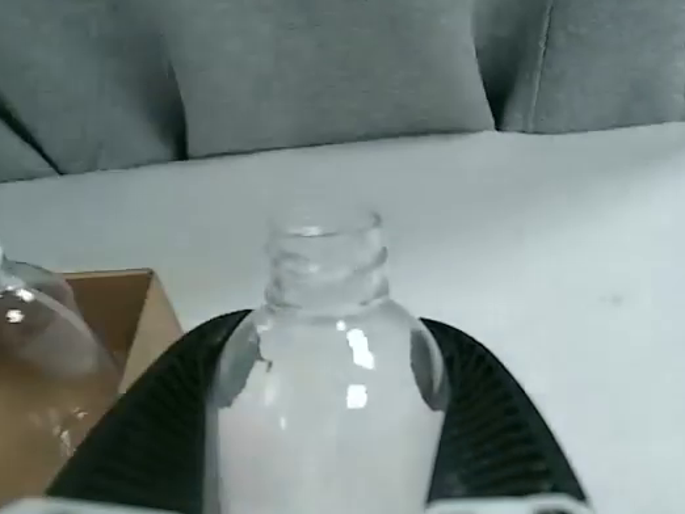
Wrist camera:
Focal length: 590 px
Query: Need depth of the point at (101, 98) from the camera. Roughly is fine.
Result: 0.37 m
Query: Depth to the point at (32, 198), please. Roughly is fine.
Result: 0.44 m
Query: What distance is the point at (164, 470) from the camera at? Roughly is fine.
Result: 0.09 m
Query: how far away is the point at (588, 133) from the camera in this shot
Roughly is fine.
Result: 0.42 m
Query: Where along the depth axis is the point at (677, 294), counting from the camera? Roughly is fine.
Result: 0.29 m
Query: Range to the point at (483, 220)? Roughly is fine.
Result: 0.36 m
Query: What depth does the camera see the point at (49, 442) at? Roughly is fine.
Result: 0.27 m
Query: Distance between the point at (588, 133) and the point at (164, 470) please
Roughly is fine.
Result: 0.40 m
